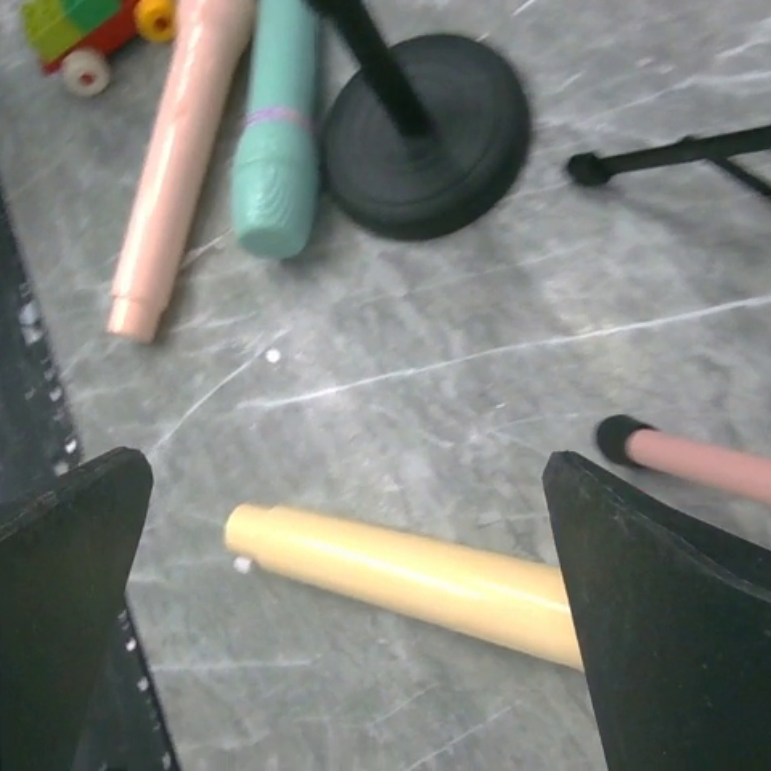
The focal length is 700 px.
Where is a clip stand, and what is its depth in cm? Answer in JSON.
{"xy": [428, 119], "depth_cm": 33.7}
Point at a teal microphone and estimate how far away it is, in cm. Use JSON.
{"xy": [277, 148], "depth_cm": 34.5}
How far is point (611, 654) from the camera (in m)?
0.111
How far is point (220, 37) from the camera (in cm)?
39.2
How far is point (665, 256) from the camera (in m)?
0.297
